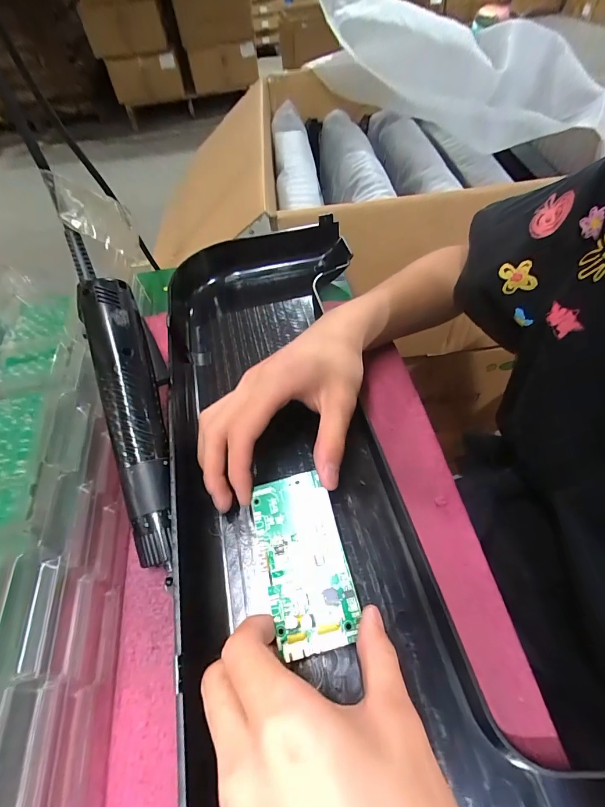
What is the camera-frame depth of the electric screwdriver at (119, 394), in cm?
25.4
